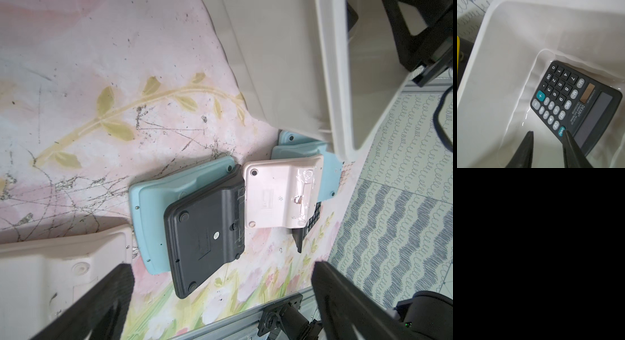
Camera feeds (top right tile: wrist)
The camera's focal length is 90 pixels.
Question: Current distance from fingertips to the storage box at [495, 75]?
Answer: approximately 0.103 meters

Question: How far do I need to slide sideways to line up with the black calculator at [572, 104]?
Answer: right: 0.042 meters

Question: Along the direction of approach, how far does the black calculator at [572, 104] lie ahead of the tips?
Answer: approximately 0.063 meters

